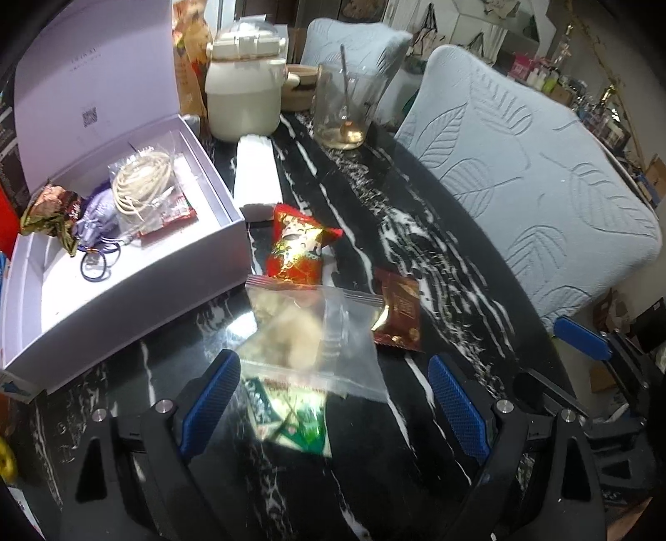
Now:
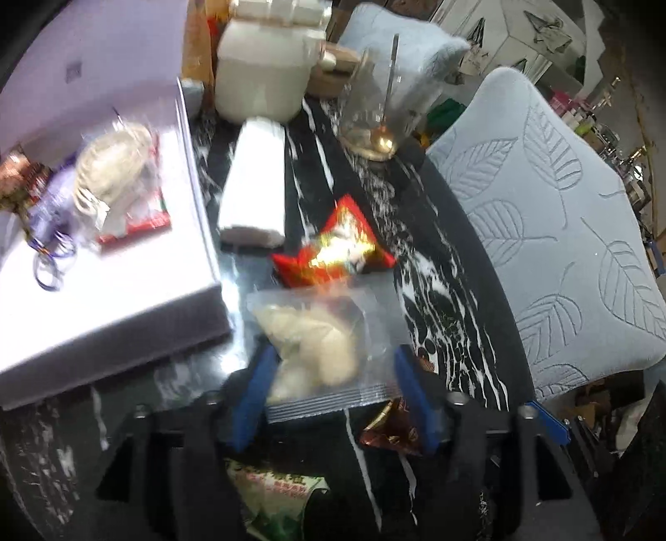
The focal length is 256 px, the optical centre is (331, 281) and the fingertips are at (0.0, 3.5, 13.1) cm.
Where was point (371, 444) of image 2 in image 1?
[380, 342]
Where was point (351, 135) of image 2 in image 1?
[324, 134]
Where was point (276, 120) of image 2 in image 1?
[262, 134]
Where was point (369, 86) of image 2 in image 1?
[332, 93]
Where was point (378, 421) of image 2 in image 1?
[380, 324]
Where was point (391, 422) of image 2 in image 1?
[391, 323]
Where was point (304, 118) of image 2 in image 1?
[285, 130]
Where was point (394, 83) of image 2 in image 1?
[350, 85]
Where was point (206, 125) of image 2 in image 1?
[207, 148]
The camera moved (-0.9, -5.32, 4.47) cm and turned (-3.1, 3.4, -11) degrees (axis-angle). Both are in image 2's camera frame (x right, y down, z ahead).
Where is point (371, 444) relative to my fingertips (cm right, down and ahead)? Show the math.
In image 1: (380, 342)
Lens distortion: too large to triangulate
Depth ≈ 11.9 cm
Right of the camera ≈ 2.2 cm
Down from the camera ≈ 8.9 cm
From the fingertips = (right, down, depth) − fingertips = (2.2, 8.9, 11.9) − (0.0, 3.5, 13.1) = (2.2, 5.4, -1.2) cm
Is that point where the fingertips would close? no
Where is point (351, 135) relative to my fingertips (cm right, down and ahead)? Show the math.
In image 1: (324, 134)
Lens distortion: too large to triangulate
Depth ≈ 23.7 cm
Right of the camera ≈ 2.0 cm
Down from the camera ≈ -15.4 cm
From the fingertips = (right, down, depth) − fingertips = (2.0, -15.4, 23.7) − (0.0, 3.5, 13.1) = (2.0, -18.9, 10.6) cm
Is that point where the fingertips would close? no
